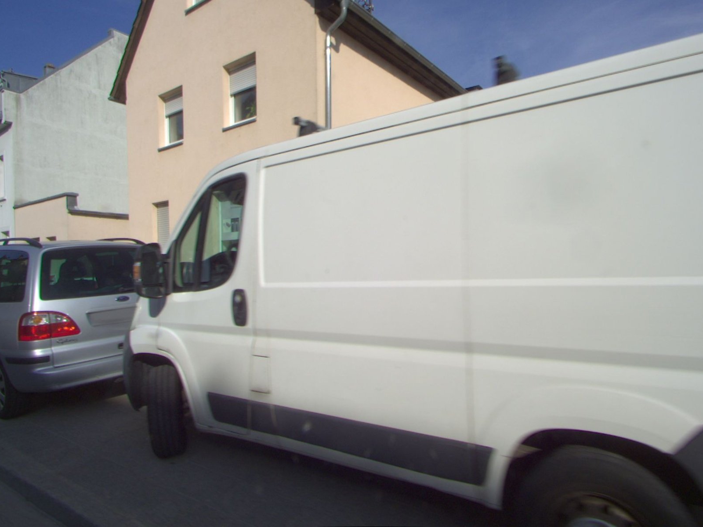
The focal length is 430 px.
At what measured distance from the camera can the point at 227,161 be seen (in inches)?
112

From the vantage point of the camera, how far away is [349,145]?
228 cm

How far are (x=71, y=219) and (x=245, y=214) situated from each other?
52.5ft

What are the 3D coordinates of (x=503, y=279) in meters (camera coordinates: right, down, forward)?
(0.64, 0.06, 1.79)

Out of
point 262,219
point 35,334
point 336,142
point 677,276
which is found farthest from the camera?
point 35,334

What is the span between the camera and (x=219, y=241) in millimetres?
2639

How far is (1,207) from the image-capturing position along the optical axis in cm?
2036

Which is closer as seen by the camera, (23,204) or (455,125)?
(455,125)

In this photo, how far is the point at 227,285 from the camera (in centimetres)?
276

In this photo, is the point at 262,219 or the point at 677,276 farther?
the point at 262,219

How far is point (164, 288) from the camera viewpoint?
10.3ft

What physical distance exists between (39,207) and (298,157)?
19.2 m

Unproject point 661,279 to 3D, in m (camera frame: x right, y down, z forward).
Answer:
(1.09, 0.05, 1.47)

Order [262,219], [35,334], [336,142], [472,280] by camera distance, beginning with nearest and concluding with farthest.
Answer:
[472,280], [336,142], [262,219], [35,334]

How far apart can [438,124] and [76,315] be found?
3947 millimetres

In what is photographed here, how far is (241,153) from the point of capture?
275 centimetres

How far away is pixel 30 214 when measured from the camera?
18.1m

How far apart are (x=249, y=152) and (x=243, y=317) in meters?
0.98

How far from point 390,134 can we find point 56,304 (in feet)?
12.2

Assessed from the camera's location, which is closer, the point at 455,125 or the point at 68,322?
the point at 455,125

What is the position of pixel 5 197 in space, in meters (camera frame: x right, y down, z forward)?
(-15.38, -2.81, 19.95)

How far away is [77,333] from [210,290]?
8.24ft

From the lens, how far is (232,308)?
8.98ft
